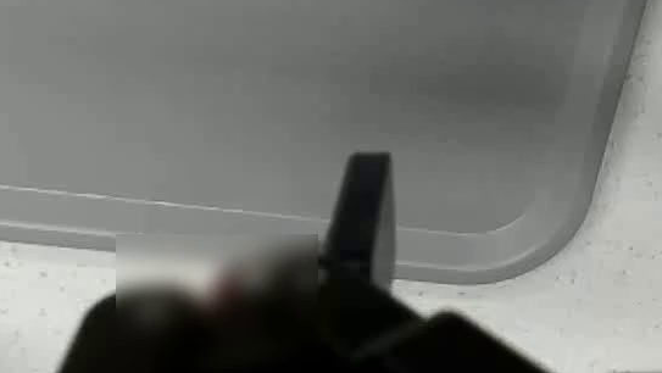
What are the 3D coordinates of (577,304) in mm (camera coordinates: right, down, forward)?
(132, 63, 472)

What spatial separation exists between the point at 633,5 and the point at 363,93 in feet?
0.42

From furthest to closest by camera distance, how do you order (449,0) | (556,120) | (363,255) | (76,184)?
(76,184) → (556,120) → (449,0) → (363,255)

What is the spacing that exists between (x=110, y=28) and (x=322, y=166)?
0.11m

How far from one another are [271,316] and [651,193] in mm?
360

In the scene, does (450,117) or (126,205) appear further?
(126,205)

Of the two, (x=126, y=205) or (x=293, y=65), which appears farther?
(x=126, y=205)

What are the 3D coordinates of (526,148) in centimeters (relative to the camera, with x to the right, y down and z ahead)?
(9.4, -1.8, 42.0)

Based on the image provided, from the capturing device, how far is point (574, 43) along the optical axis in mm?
388

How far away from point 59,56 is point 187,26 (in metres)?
0.06

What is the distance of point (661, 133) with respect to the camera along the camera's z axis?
413 millimetres

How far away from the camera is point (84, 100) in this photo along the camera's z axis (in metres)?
0.42

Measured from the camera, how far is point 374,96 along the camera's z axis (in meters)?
0.41

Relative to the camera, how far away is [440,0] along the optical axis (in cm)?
38.3

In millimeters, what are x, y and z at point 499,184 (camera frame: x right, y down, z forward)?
(83, -1, 433)

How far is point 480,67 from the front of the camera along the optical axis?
0.40 metres

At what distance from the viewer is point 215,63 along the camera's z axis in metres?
0.41

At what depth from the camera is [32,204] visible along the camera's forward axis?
1.470 feet

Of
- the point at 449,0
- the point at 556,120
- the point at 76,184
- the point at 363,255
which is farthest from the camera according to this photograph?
the point at 76,184

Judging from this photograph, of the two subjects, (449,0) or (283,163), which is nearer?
(449,0)

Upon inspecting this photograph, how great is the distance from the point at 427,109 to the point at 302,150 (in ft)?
0.20

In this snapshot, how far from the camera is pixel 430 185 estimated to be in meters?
0.44

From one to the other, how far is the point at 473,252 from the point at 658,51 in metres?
0.14
